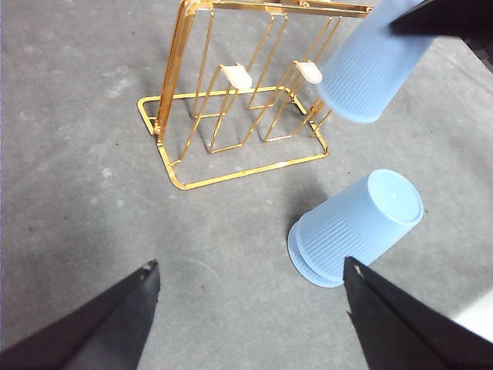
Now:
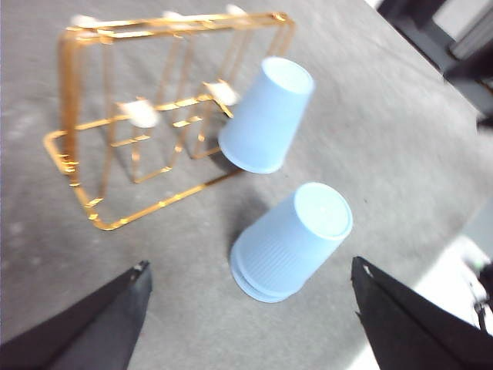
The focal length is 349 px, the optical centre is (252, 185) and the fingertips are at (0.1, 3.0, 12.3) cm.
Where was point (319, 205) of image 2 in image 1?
[391, 190]
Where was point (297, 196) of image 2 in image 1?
[370, 178]
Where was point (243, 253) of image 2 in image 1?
[303, 232]
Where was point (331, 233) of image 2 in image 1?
[401, 219]
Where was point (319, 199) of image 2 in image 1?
[391, 185]
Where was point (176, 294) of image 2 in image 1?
[236, 258]
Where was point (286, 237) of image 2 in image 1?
[354, 217]
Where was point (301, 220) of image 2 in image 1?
[373, 200]
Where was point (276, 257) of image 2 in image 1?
[340, 237]
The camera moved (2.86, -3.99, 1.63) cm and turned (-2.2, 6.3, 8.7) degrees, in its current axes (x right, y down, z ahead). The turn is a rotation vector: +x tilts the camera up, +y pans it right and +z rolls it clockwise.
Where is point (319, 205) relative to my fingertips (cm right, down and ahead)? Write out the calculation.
Match in image 1: (391, 190)
Lens distortion: small
Corrected for the turn = (391, 190) rotated by (2.2, -6.3, -8.7) degrees = (347, 159)
Disparity in y = 159 - 205 = -46 px
Pixels from centre = 159 - 185 = -26 px
Depth = (focal length · move down - pixels from centre · move ahead) / disparity = (349 · (-3.99) - (-26) · 1.63) / (-46) = (-1392.51 - (-42.38)) / (-46) = -1350.13 / (-46) = 29.4 cm
Right of the camera = (x - centre x) · depth / focal length = (319 - 252) · 29.4 / 349 = 5.6 cm
Down from the camera = (y - centre y) · depth / focal length = (205 - 185) · 29.4 / 349 = 1.7 cm
Offset = (right, down, depth) - fingertips = (5.6, 1.7, 29.4) - (0.1, 3.0, 12.3) = (5.5, -1.3, 17.1) cm
Would the fingertips close on that exact spot? no
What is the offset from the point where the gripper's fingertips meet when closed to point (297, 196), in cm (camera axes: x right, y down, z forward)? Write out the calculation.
Match in image 1: (370, 178)
Lens distortion: small
Corrected for the turn = (370, 178) rotated by (2.2, -6.3, -8.7) degrees = (326, 151)
Disparity in y = 151 - 196 = -45 px
Pixels from centre = 151 - 185 = -34 px
Depth = (focal length · move down - pixels from centre · move ahead) / disparity = (349 · (-3.99) - (-34) · 1.63) / (-45) = (-1392.51 - (-55.42)) / (-45) = -1337.09 / (-45) = 29.7 cm
Right of the camera = (x - centre x) · depth / focal length = (297 - 252) · 29.7 / 349 = 3.8 cm
Down from the camera = (y - centre y) · depth / focal length = (196 - 185) · 29.7 / 349 = 0.9 cm
Offset = (right, down, depth) - fingertips = (3.8, 0.9, 29.7) - (0.1, 3.0, 12.3) = (3.7, -2.1, 17.4) cm
Would the fingertips close on that exact spot? no
